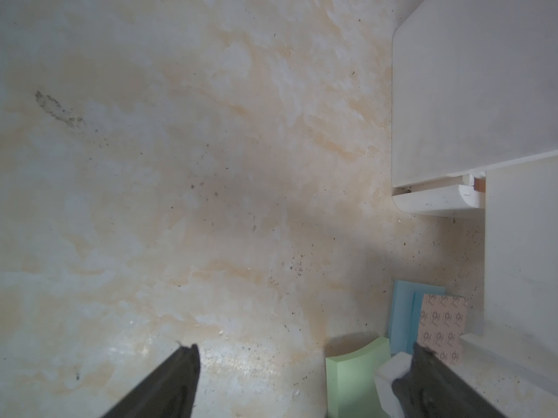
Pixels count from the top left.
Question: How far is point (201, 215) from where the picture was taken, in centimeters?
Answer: 19.7 cm

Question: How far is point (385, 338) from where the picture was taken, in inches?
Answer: 9.4 in

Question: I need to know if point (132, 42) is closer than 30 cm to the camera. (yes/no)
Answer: yes

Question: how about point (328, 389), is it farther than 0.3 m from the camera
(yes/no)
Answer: no

